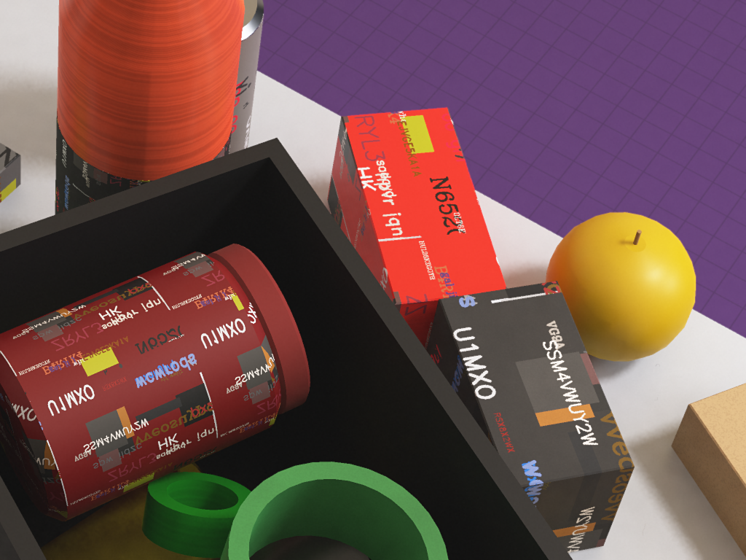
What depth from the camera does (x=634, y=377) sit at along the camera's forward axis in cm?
123.7

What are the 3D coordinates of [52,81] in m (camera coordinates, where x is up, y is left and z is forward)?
(0.119, 0.192, 1.320)

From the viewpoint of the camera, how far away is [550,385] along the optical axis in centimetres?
112.8

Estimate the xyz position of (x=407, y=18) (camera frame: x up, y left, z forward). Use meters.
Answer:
(0.290, -0.038, 2.443)

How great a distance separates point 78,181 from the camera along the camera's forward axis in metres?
1.097

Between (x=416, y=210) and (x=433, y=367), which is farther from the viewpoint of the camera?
(x=416, y=210)

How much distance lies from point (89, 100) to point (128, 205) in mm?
86

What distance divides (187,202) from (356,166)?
22.1cm

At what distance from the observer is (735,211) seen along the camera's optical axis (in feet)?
7.628

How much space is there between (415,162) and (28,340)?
341 mm

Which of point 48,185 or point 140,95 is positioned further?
point 48,185

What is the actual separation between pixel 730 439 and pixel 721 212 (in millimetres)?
1180

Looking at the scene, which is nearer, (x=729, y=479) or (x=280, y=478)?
(x=280, y=478)

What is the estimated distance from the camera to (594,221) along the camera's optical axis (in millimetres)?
1215

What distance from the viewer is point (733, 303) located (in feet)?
7.370

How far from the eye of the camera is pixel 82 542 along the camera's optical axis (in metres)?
1.023

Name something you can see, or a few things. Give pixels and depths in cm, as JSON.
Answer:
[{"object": "box", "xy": [537, 403], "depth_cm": 112.0}]

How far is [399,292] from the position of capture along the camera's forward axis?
115.9 centimetres
